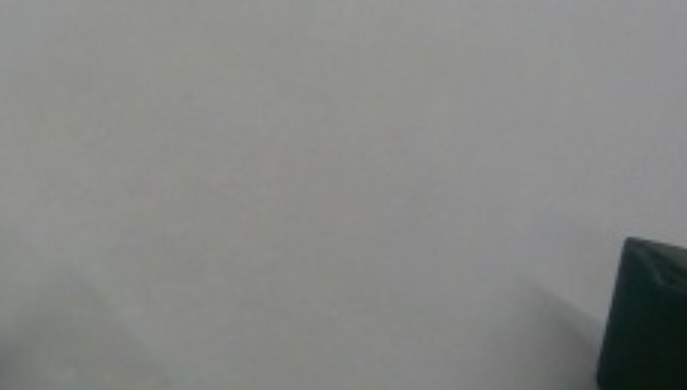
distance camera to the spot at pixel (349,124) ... 120 millimetres
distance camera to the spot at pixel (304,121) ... 119 millimetres
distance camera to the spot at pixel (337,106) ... 122 millimetres
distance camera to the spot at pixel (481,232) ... 113 millimetres
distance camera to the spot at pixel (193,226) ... 105 millimetres
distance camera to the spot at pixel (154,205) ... 106 millimetres
